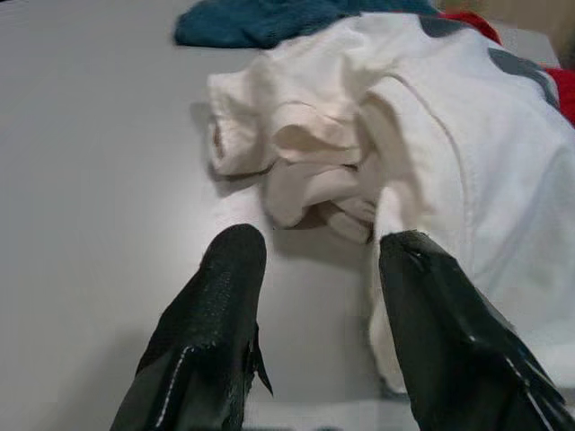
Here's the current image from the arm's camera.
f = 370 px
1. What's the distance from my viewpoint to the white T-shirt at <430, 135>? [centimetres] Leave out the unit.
15.2
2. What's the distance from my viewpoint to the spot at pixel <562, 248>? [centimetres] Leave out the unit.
15.2
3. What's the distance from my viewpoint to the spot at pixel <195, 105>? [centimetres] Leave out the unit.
32.3
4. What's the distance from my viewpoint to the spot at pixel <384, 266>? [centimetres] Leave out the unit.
9.5
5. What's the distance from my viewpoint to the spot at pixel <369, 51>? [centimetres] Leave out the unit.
24.4
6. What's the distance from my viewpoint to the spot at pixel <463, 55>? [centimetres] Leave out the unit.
20.3
